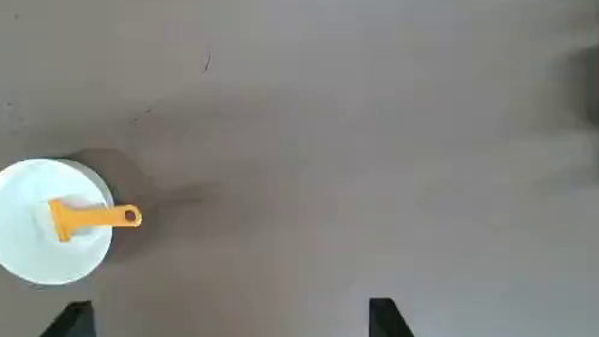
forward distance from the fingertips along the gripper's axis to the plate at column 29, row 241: 28.5 centimeters.
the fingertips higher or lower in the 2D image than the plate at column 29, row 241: Lower.
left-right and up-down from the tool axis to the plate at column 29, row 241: Left 21.7 centimeters; down 7.8 centimeters.
